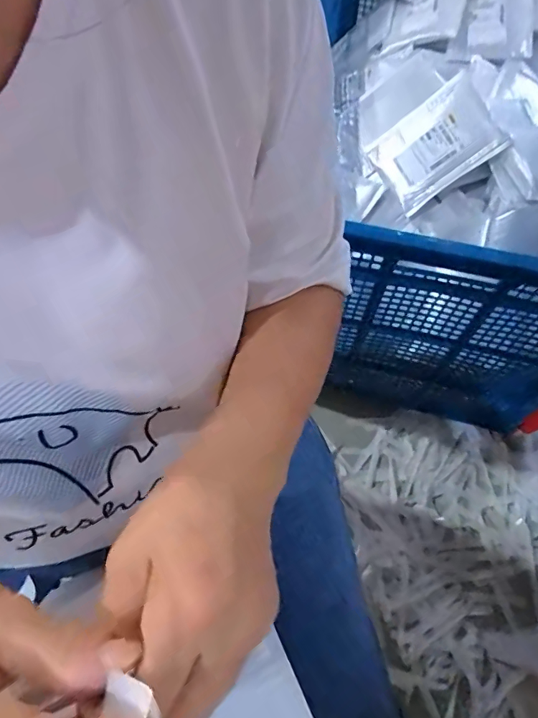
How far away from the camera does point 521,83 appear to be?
911 millimetres

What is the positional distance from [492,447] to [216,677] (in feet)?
3.302

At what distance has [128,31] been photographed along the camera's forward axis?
17.5 centimetres

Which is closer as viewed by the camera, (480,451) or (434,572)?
(434,572)

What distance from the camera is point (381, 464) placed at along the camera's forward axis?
1.023 m

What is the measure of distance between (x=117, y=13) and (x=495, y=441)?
108.5 centimetres

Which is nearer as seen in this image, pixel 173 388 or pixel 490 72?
pixel 173 388

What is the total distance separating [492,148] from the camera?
81.6cm

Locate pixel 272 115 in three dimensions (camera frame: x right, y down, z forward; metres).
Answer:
(0.002, -0.121, 0.221)

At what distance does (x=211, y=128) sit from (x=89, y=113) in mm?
52

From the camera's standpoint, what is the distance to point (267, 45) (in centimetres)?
20.2

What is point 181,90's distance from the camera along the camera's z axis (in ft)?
0.626

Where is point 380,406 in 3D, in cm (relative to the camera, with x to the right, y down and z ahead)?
(26.0, 11.1, 103.9)

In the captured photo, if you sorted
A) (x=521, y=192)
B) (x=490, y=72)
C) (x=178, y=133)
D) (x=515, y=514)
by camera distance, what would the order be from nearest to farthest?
(x=178, y=133)
(x=521, y=192)
(x=490, y=72)
(x=515, y=514)

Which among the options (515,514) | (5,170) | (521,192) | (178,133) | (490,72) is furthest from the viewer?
(515,514)

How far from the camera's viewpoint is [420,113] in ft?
2.783

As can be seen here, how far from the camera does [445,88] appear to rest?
0.843m

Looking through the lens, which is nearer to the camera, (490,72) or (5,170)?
(5,170)

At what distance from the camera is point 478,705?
0.805m

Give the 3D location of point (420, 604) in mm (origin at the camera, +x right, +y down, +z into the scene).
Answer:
(307, 496, 901)

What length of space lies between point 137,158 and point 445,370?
2.654 feet

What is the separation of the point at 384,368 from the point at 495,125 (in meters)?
0.488
